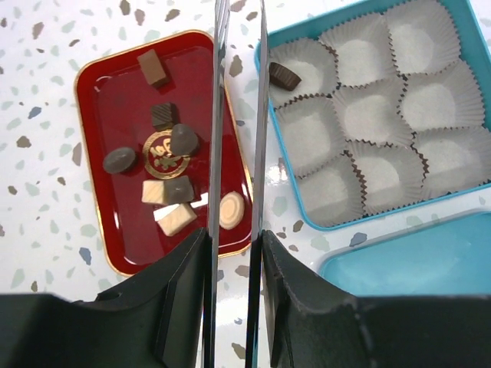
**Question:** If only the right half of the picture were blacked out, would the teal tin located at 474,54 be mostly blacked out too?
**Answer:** yes

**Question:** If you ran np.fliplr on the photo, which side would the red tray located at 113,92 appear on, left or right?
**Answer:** right

